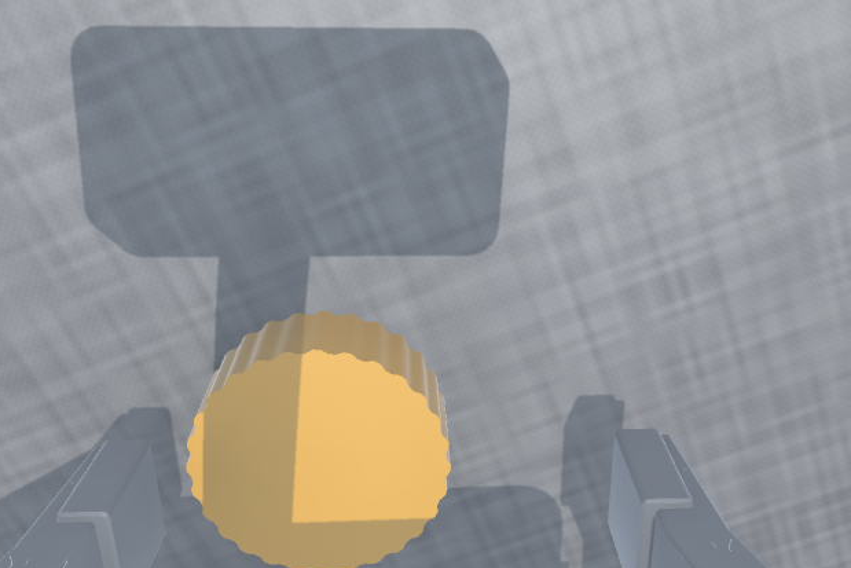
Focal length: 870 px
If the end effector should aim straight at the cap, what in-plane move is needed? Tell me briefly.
Approximately 1.2 centimeters to the left and 0.5 centimeters up.
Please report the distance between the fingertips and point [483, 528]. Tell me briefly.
Roughly 4.3 centimeters.
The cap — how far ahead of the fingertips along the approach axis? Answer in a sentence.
It's 0.6 centimeters.
